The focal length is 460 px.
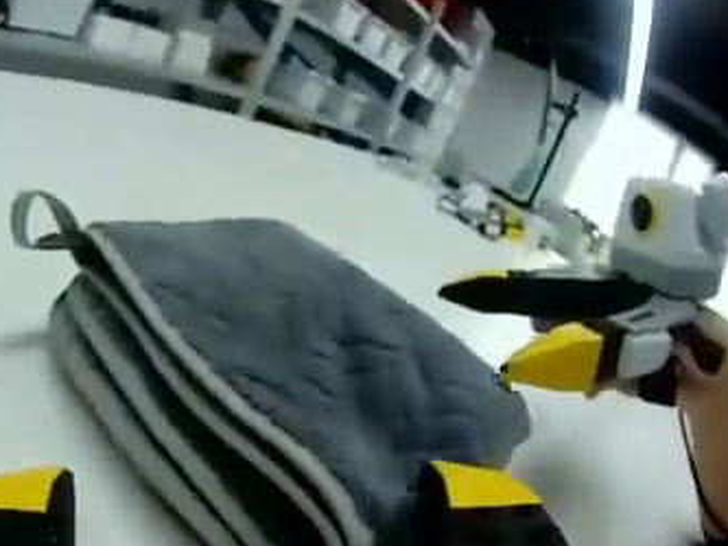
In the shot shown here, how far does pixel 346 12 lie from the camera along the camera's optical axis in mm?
2759

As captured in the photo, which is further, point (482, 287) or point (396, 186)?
point (396, 186)

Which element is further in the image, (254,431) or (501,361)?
(501,361)

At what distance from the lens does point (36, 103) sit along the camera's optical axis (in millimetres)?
463

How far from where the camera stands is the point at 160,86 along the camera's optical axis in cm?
260.4

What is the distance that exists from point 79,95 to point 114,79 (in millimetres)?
2161

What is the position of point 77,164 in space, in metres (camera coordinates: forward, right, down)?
(0.362, -0.258, -0.102)

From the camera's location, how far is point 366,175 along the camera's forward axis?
1.075 m

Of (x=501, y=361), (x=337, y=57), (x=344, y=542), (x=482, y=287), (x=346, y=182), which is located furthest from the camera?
(x=337, y=57)

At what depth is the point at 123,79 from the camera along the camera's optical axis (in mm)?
2352

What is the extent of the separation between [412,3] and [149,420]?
3.683m

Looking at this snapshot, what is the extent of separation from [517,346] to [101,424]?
0.464m

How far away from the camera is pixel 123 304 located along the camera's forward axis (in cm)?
15.5

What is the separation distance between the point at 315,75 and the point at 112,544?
10.760ft

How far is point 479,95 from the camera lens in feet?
19.295

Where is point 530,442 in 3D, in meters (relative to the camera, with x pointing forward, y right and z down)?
(0.334, 0.136, 0.128)

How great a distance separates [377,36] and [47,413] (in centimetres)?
350.7

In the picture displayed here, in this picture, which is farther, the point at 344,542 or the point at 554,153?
the point at 554,153

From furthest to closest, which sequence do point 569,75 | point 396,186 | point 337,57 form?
point 569,75
point 337,57
point 396,186

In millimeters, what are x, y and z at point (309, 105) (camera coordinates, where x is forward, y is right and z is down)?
(3151, -348, -1179)

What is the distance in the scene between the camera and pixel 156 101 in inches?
30.88

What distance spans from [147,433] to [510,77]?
648.8cm

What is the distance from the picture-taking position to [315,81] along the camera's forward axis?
10.070 feet
